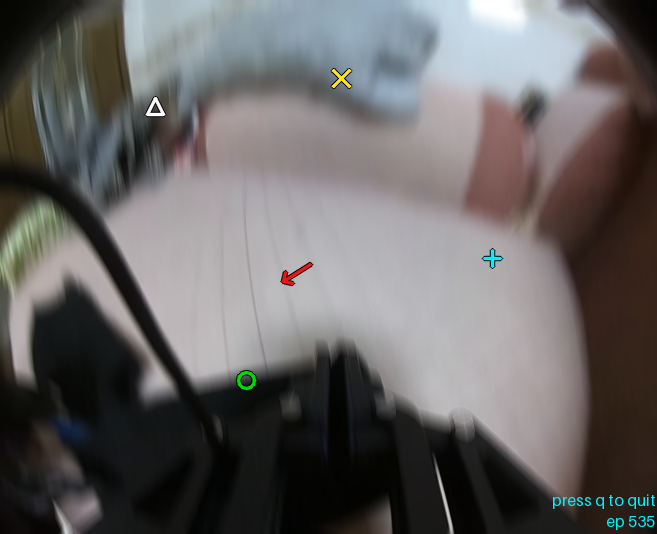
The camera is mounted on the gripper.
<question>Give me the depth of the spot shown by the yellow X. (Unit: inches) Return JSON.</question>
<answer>{"value_in": 12.3}</answer>
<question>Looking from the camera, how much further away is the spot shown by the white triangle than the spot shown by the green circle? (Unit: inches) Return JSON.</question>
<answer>{"value_in": 10.8}</answer>
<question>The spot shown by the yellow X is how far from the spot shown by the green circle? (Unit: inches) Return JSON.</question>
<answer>{"value_in": 17.6}</answer>
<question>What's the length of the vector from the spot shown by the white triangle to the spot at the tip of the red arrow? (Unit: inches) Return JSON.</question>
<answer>{"value_in": 27.7}</answer>
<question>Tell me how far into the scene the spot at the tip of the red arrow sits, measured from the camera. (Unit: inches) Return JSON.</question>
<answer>{"value_in": 10.8}</answer>
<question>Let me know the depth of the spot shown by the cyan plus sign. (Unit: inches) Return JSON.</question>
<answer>{"value_in": 11.8}</answer>
